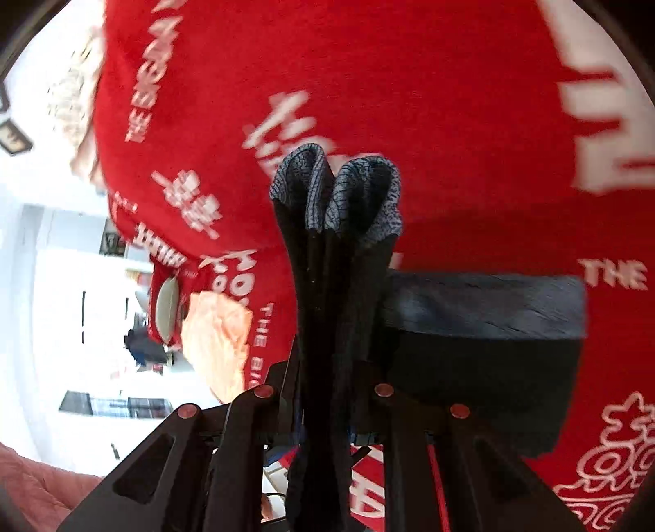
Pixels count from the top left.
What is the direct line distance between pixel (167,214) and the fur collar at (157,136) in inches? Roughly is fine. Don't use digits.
Not found
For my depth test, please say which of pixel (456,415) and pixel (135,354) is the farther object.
Pixel (135,354)
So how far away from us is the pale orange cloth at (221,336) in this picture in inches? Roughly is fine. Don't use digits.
Twenty-nine inches
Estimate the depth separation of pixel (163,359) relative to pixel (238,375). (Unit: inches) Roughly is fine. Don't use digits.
Eighty inches
